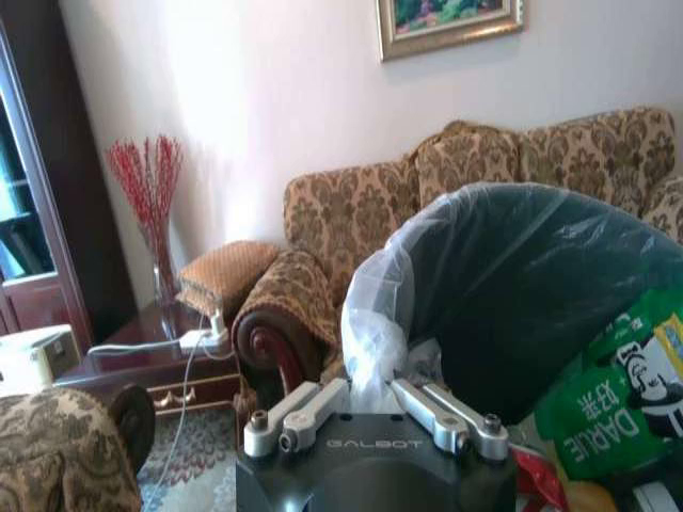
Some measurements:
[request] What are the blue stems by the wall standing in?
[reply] The stems are red, and they're in a clear glass vase.
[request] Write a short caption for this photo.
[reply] A gripper holds onto a lined bin with rubbish in it in a living room with patterned sofas.
[request] distance camera the green packet at (619,395)
Give it in cm. Return JSON.
[reply] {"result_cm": 23}
[request] Looking at this photo, is the trash bin at (534,289) farther from the camera than the spot at pixel (524,74)? Return JSON.
[reply] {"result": false}
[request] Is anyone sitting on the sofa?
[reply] No, nobody is.
